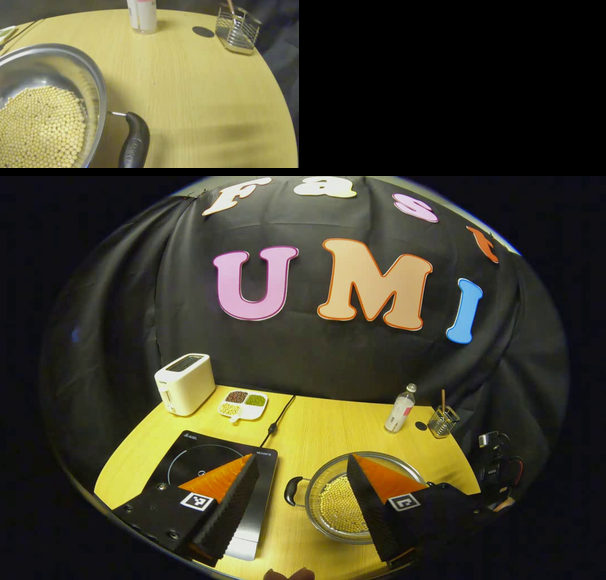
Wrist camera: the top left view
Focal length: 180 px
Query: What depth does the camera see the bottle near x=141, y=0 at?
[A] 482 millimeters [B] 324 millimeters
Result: [B] 324 millimeters
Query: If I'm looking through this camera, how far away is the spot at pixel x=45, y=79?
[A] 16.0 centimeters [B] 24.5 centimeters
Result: [B] 24.5 centimeters
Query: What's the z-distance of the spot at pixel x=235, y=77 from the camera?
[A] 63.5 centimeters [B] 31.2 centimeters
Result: [B] 31.2 centimeters
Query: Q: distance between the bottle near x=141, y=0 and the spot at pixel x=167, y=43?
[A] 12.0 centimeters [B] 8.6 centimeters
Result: [A] 12.0 centimeters
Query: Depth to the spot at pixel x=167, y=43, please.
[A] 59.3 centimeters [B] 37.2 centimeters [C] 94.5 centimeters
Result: [B] 37.2 centimeters
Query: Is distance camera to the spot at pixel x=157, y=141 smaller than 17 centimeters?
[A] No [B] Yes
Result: [A] No
